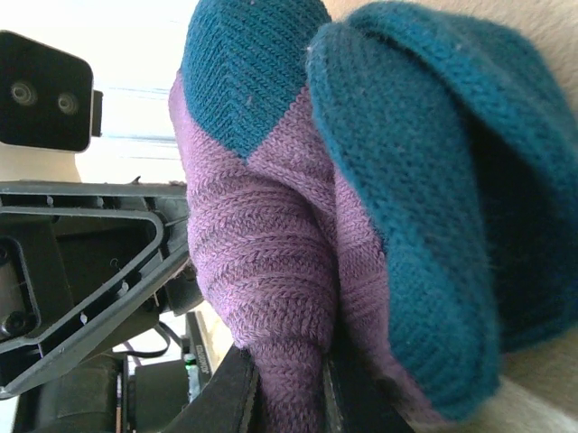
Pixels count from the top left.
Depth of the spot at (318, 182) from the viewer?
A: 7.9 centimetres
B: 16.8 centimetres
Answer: A: 7.9 centimetres
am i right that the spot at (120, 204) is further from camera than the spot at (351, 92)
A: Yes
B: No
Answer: A: Yes
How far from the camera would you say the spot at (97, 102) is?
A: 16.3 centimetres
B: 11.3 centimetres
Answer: A: 16.3 centimetres
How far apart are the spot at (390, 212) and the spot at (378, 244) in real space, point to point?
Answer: 1.0 centimetres.
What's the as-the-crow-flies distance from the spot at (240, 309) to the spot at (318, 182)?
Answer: 3.2 centimetres.
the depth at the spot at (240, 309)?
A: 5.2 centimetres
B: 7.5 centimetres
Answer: B: 7.5 centimetres
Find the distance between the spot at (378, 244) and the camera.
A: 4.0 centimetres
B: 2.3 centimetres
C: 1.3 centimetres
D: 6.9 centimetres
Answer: D: 6.9 centimetres
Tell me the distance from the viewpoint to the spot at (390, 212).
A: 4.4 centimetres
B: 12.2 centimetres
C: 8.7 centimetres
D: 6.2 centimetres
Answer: D: 6.2 centimetres
